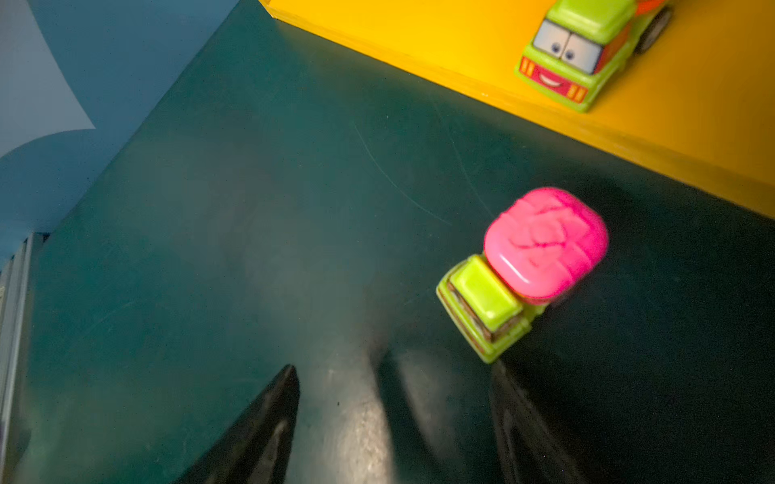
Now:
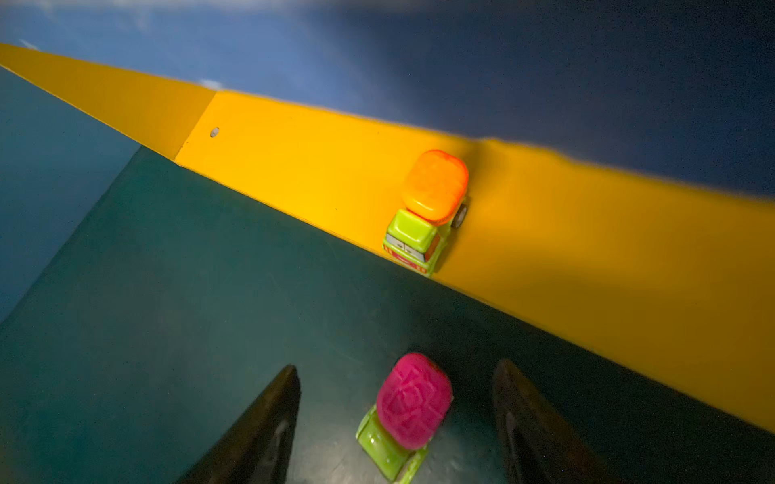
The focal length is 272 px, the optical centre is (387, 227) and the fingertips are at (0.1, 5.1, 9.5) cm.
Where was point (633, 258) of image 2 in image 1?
out of view
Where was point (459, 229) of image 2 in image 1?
[645, 55]
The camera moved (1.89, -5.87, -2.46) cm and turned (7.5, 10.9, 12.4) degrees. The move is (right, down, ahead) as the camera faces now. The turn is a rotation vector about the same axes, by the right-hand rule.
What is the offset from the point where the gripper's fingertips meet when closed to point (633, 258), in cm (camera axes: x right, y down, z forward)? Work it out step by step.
In image 1: out of view, so can't triangulate
Depth by eye ≈ 11.7 cm
Right of the camera = (x - centre x) · depth / focal length = (633 - 387) · 11.7 / 272 = 10.6 cm
Down from the camera = (y - centre y) · depth / focal length = (258 - 227) · 11.7 / 272 = 1.3 cm
Offset = (right, down, depth) - fingertips = (10.6, 1.3, 11.7) - (0.1, 5.1, 9.5) = (10.5, -3.8, 2.2) cm
If I closed now, would that point be between the fingertips? no
